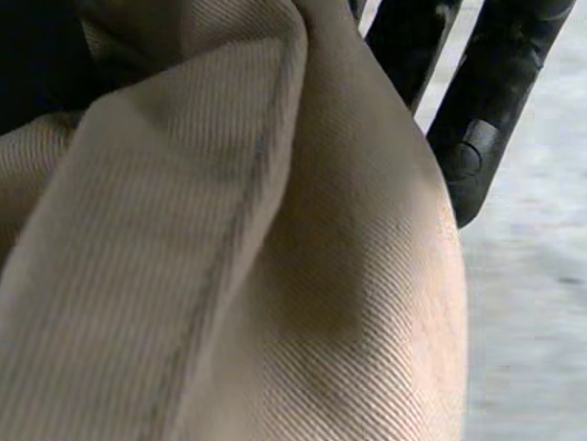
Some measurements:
Measured point to point, the surface at <555, 434> and the surface at <561, 340> are 0.057 m apart.
The surface at <572, 282> is at a depth of 0.402 m.
The z-distance from the camera to the surface at <555, 434> is 0.364 m.
In this image, the depth of the surface at <561, 340> is roughly 0.387 m.
In the real scene, the surface at <584, 57> and the surface at <547, 121> are separated by 0.067 m, point to point.
The distance from the camera to the surface at <547, 121> exceeds that to the surface at <558, 392> by 0.085 m.
How much farther the surface at <584, 57> is than the surface at <524, 363> from the camera: 0.095 m.
